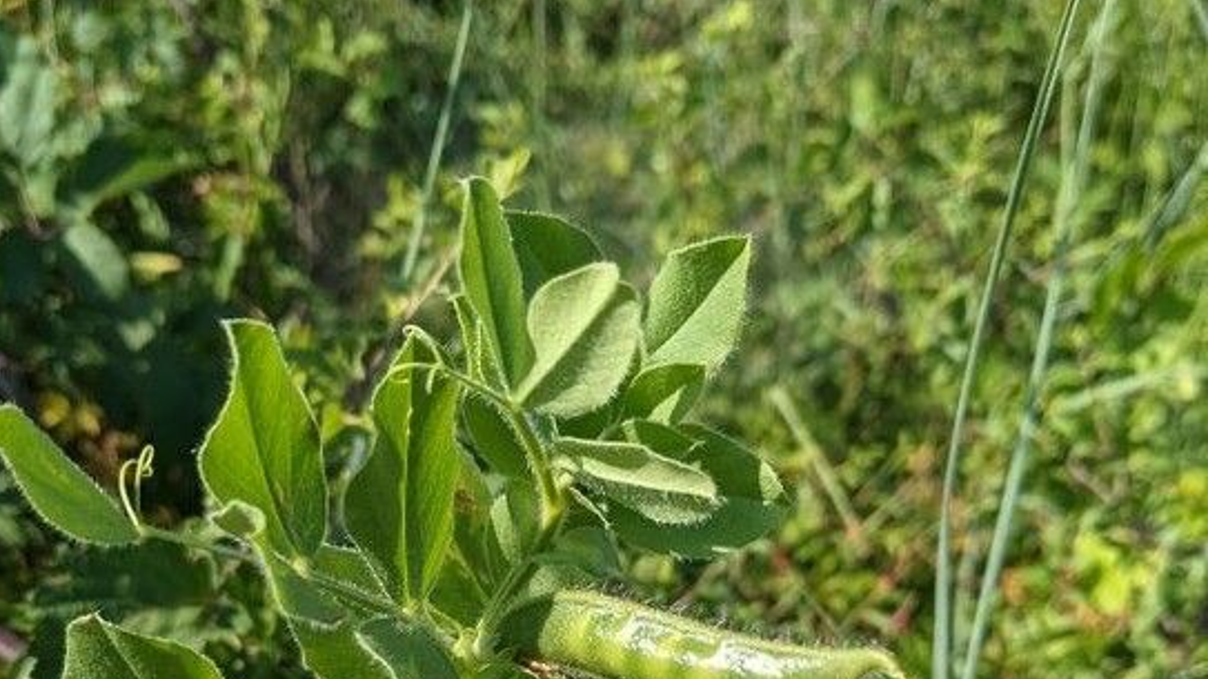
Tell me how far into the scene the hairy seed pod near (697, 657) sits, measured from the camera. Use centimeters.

29.4 centimeters

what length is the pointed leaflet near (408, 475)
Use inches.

1.4 inches

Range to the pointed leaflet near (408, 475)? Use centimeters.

30.0 centimeters

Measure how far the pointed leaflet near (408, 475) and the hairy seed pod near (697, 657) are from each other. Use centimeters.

4.4 centimeters

